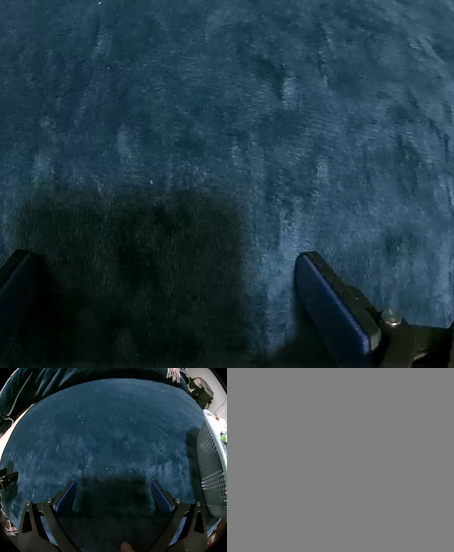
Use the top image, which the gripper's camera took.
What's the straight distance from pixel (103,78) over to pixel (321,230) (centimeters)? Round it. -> 10cm
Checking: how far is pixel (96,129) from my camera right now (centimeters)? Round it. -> 10cm
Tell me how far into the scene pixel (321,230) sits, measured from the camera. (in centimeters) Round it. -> 11cm
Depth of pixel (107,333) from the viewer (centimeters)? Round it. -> 8cm
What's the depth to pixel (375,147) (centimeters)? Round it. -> 12cm
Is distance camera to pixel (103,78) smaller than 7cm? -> No
